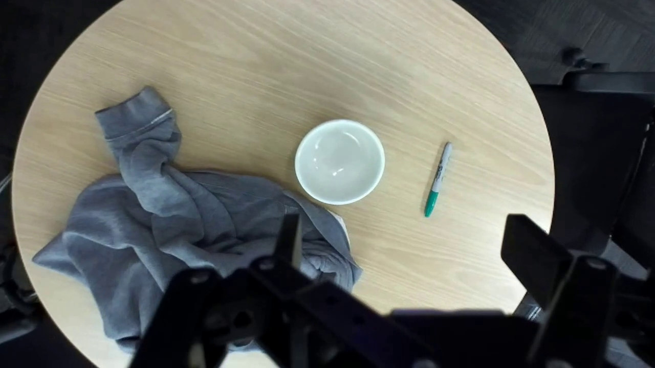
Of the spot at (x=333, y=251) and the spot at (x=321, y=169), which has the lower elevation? The spot at (x=321, y=169) is lower.
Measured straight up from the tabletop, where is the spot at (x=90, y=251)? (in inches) It's 2.3 in up.
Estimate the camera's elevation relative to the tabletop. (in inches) The camera is at 22.2 in.
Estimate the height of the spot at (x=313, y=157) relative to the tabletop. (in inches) It's 1.0 in up.
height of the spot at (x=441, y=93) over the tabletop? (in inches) Its height is 0.0 in.
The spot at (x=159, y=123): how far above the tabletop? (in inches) Its height is 0.8 in.
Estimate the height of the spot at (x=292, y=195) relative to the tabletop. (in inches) It's 1.2 in up.
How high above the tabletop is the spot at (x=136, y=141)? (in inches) It's 1.1 in up.
